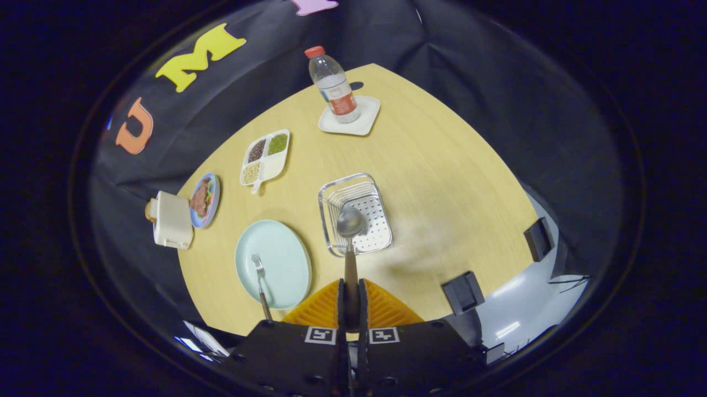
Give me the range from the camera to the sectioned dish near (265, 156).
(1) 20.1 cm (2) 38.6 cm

(2) 38.6 cm

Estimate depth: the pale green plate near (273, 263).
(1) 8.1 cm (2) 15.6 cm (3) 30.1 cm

(3) 30.1 cm

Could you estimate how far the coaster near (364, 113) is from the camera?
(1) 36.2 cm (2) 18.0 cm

(1) 36.2 cm

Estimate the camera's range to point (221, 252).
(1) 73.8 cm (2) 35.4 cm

(2) 35.4 cm

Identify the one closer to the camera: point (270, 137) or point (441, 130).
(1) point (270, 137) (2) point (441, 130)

(2) point (441, 130)

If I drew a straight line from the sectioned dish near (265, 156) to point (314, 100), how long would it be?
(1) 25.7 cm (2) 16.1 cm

(1) 25.7 cm

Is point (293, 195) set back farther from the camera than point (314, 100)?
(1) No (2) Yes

(1) No

